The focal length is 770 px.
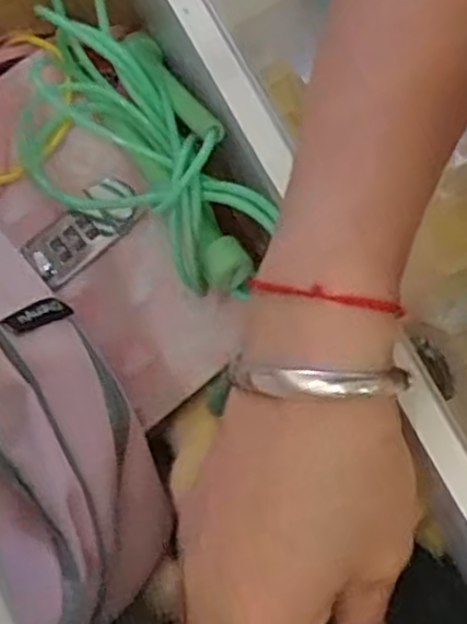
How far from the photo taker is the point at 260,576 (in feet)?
0.725

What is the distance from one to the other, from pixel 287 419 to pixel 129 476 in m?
0.119

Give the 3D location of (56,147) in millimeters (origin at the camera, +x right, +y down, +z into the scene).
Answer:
(-81, -75, 355)

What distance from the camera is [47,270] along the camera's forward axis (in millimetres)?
354

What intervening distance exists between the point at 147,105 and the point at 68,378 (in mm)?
121

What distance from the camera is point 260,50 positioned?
0.556 meters

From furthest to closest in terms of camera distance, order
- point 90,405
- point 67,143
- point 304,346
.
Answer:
point 67,143 → point 90,405 → point 304,346

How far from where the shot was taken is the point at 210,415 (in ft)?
0.974

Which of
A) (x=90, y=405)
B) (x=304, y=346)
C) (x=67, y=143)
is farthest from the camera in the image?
(x=67, y=143)

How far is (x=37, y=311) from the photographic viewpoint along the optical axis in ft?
1.031

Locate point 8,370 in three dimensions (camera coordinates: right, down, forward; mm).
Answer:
(-86, 22, 301)

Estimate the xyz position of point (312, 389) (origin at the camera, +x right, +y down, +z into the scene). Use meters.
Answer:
(0.022, 0.022, 0.217)

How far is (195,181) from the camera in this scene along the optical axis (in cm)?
29.9

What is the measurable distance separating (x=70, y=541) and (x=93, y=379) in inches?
2.50

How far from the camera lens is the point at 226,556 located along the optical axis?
0.747ft

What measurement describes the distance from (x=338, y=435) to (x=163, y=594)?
14.4 cm

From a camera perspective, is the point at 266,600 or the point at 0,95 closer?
the point at 266,600

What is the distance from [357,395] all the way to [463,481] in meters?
0.070

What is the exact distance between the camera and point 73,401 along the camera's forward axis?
0.309 m

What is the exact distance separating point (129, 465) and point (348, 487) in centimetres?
12.7

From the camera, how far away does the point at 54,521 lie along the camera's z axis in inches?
11.51

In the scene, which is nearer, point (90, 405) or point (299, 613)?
point (299, 613)

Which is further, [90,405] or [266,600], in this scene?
[90,405]
